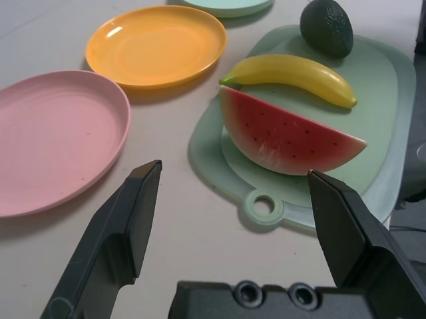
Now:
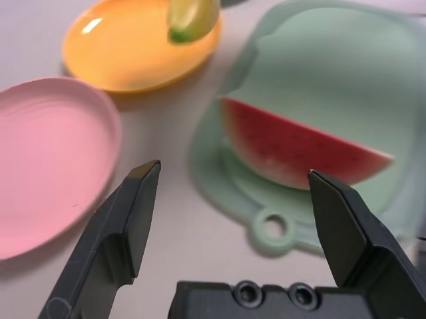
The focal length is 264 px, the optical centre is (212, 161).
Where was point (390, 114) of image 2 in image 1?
[372, 121]
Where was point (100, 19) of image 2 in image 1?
[121, 28]
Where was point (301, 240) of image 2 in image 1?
[286, 218]
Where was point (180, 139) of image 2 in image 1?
[183, 130]
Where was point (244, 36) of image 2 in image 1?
[247, 51]
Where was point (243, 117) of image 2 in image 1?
[241, 105]
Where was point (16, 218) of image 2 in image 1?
[28, 187]
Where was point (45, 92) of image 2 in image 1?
[65, 83]
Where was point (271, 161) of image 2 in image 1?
[264, 147]
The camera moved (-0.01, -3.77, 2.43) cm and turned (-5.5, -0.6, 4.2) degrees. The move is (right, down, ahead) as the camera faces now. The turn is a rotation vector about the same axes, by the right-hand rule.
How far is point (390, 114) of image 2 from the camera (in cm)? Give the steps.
Match in image 1: (372, 121)
Lens distortion: small
Without the rotation = (372, 121) rotated by (5.5, 0.6, -4.2) degrees = (375, 82)
Shift in y = 82 − 114 = -32 px
Pixels from centre = 82 − 161 = -79 px
Depth = (focal length × move down − pixels from centre × move ahead) / shift = (264 × (-3.77) − (-79) × 2.43) / (-32) = (-995.28 − (-191.97)) / (-32) = -803.31 / (-32) = 25.1 cm
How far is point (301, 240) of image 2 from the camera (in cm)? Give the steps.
Match in image 1: (286, 218)
Lens distortion: small
Without the rotation = (286, 218) rotated by (5.5, 0.6, -4.2) degrees = (291, 187)
Shift in y = 187 − 240 = -53 px
Pixels from centre = 187 − 161 = 26 px
Depth = (focal length × move down − pixels from centre × move ahead) / shift = (264 × (-3.77) − 26 × 2.43) / (-53) = (-995.28 − 63.18) / (-53) = -1058.46 / (-53) = 20.0 cm
